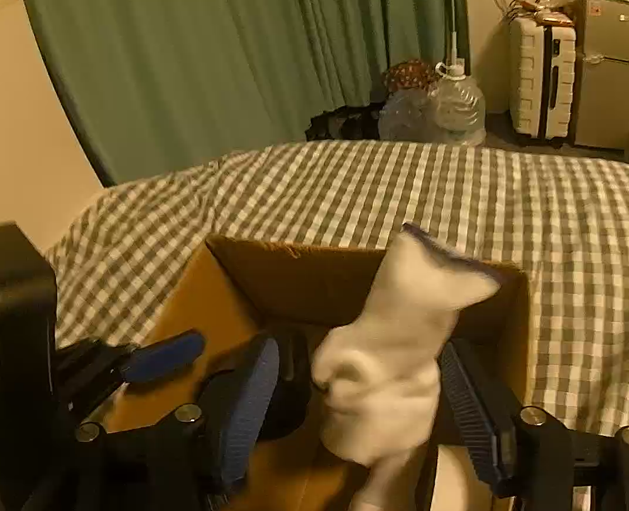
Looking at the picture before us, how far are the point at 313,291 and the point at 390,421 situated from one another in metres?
0.115

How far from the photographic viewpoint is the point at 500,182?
34.4cm

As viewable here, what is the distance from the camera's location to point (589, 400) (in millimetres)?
187

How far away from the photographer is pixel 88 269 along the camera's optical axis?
31.4 cm

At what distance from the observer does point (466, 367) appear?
0.316ft

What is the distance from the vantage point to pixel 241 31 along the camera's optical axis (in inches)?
51.02

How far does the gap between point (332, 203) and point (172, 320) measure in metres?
0.223

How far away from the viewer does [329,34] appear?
1.865 m

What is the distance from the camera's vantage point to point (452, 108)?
132.4cm

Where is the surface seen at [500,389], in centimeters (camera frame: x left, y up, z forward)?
(-4.9, -3.7, 8.4)

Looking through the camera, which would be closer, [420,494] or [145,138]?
[420,494]

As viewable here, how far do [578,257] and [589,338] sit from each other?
7.5 cm

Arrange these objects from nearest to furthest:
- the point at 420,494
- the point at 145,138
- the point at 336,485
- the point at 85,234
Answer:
1. the point at 420,494
2. the point at 336,485
3. the point at 85,234
4. the point at 145,138

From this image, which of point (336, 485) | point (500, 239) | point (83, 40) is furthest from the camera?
point (83, 40)

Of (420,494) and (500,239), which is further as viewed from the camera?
(500,239)

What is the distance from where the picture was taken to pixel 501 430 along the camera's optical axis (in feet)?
0.226

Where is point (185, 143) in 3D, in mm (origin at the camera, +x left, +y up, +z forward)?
(438, 366, 1114)

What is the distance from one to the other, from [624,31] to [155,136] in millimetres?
1959

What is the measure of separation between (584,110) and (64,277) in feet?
6.401

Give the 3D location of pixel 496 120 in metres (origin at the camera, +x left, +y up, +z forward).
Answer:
(-0.991, 0.755, 1.724)

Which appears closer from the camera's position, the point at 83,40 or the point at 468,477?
the point at 468,477

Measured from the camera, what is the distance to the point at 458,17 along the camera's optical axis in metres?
1.558

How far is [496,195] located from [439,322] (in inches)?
9.10
